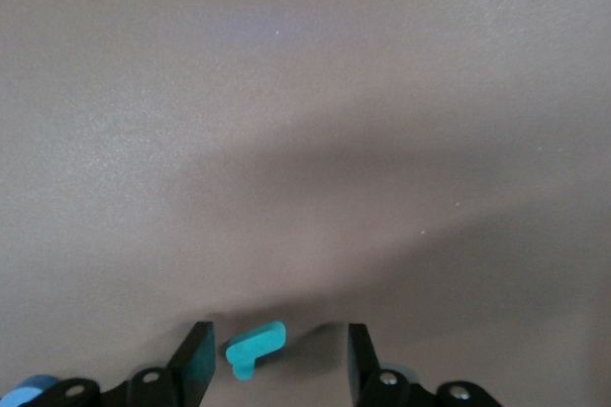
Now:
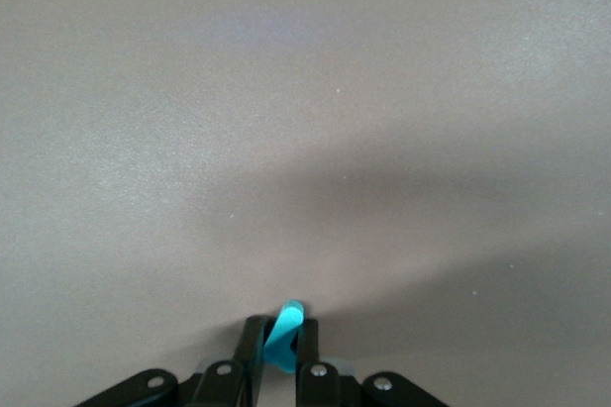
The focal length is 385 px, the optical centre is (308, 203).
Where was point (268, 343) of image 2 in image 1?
moved
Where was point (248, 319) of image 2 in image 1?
on the gripper
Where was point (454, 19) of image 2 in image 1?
out of view
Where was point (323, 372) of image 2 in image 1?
on the gripper
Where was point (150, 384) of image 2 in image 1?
on the gripper
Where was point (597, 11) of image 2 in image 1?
out of view
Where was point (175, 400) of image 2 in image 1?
on the gripper
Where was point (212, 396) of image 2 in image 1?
on the gripper
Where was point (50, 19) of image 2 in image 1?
out of view
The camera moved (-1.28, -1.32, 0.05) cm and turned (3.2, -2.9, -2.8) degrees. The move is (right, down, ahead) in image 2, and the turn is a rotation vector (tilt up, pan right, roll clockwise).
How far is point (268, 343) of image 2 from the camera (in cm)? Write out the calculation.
Match in image 1: it moved, so can't triangulate
Estimated depth ≈ 15.2 cm
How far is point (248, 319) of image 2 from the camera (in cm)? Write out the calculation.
Match in image 1: it moves with the camera, so can't triangulate
Estimated depth ≈ 15.6 cm
